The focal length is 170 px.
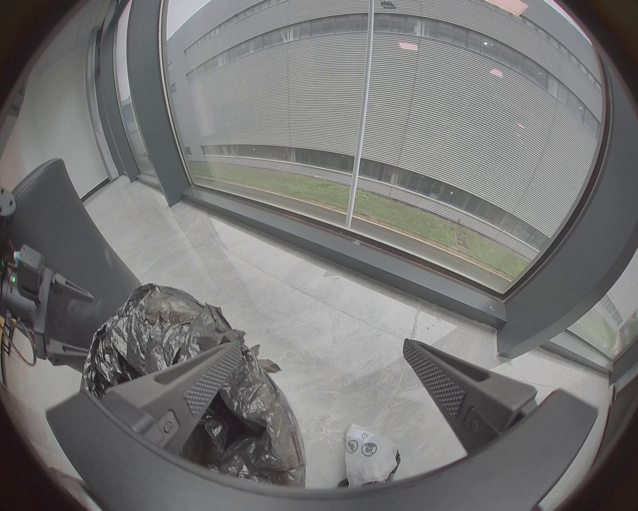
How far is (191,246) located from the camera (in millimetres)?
490

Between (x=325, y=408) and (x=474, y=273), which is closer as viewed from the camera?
(x=325, y=408)

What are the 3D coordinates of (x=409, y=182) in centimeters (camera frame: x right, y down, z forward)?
(19.4, -15.7, 32.2)

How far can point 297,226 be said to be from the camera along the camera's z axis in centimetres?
48.6

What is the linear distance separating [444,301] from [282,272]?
1.339 ft

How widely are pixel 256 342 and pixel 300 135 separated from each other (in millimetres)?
481

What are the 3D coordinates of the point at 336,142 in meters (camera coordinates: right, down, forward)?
(0.040, -0.255, 0.338)

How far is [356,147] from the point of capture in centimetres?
32.6

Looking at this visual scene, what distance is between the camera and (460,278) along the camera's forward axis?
0.357 metres

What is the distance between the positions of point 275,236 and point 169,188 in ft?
2.090

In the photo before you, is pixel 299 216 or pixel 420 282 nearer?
pixel 420 282

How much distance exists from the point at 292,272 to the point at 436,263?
38.0 cm

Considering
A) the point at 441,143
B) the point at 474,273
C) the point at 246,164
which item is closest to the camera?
the point at 441,143

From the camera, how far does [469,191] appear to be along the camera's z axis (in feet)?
0.867

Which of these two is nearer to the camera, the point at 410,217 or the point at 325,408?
the point at 325,408

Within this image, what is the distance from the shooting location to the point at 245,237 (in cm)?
51.7

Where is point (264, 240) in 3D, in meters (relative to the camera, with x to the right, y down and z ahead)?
(-0.165, -0.049, 0.508)

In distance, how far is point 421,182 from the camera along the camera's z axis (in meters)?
0.309

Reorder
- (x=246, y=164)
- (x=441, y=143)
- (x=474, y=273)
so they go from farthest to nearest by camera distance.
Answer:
(x=246, y=164) → (x=474, y=273) → (x=441, y=143)

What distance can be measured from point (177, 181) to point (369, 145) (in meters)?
0.852

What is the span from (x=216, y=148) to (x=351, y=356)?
0.762 metres

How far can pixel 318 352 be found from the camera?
1.021ft

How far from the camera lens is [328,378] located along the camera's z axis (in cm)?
27.9
